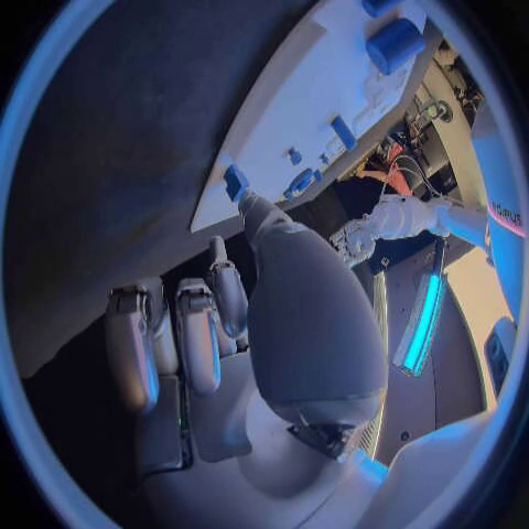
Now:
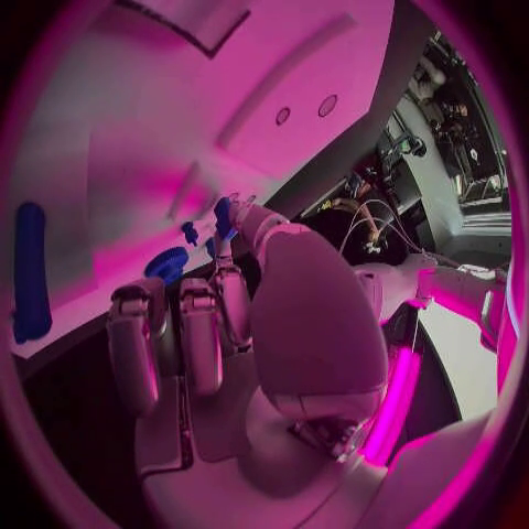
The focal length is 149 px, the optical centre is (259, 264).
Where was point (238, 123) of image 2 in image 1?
[361, 117]
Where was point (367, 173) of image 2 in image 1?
[398, 137]
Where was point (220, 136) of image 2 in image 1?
[355, 120]
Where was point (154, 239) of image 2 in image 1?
[315, 156]
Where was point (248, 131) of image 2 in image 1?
[362, 119]
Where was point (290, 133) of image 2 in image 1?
[369, 120]
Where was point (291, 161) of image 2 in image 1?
[363, 130]
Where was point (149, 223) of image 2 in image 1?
[324, 145]
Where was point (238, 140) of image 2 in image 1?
[358, 122]
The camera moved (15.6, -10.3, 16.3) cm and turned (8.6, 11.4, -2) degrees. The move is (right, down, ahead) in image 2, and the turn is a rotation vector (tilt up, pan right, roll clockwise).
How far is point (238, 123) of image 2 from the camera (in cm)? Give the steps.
Match in image 1: (361, 117)
Lens distortion: too large to triangulate
Estimated depth ≈ 7.3 cm
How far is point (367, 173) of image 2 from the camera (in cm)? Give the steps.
Match in image 1: (398, 137)
Lens distortion: too large to triangulate
Estimated depth ≈ 43.5 cm
